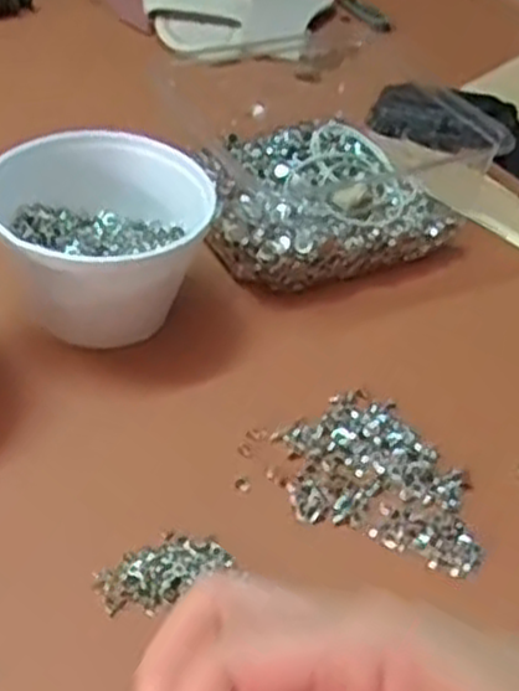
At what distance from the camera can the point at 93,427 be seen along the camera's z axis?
50.3cm

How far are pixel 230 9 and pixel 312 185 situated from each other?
32.8cm

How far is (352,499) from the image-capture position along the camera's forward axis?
0.47 meters

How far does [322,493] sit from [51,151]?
27.5 centimetres

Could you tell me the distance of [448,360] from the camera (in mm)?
762

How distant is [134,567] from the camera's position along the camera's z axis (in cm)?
42.1

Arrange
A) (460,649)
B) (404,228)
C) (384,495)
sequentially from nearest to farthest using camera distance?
(460,649), (384,495), (404,228)

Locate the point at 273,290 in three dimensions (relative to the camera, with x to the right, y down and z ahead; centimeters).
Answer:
(0.9, -3.5, 60.2)

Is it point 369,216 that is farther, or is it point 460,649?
point 369,216

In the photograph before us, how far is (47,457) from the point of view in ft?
1.60

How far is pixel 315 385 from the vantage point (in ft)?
1.85

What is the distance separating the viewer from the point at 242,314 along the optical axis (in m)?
0.58

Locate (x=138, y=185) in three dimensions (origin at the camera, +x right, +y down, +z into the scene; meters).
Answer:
(-0.077, -0.101, 0.583)

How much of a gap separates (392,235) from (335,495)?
22.1 centimetres

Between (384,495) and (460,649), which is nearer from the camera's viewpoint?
(460,649)

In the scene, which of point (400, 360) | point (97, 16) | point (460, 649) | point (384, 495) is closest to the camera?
point (460, 649)

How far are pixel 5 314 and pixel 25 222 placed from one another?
57 millimetres

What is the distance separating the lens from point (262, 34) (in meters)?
0.92

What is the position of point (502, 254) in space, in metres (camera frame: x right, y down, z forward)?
(0.175, -0.065, 0.696)

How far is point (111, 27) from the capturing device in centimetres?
91.7

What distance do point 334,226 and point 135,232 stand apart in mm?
143

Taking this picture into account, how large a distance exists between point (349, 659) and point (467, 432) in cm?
59.1

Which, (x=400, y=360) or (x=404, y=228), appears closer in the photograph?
(x=404, y=228)
